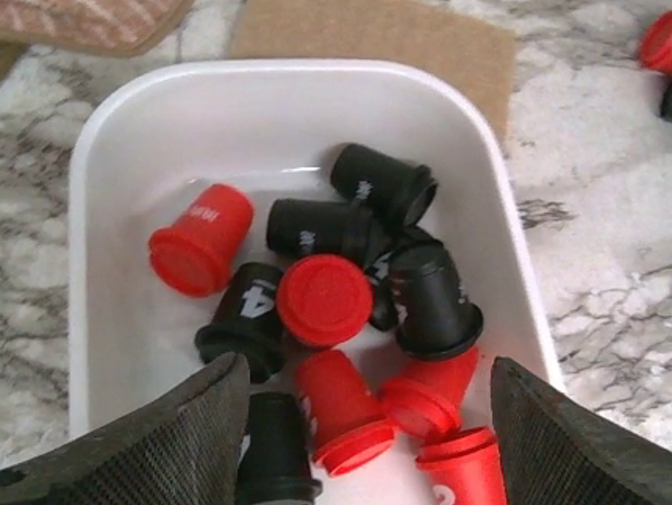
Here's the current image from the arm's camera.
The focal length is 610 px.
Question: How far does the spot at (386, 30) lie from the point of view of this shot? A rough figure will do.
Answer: 34 centimeters

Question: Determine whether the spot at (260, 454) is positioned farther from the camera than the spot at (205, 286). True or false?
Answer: false

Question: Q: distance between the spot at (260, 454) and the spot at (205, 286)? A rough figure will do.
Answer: 7 centimeters

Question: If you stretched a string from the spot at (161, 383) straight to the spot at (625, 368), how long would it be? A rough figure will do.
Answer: 22 centimeters

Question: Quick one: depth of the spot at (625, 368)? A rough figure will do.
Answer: 29 centimeters

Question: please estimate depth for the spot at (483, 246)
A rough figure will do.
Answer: 25 centimeters

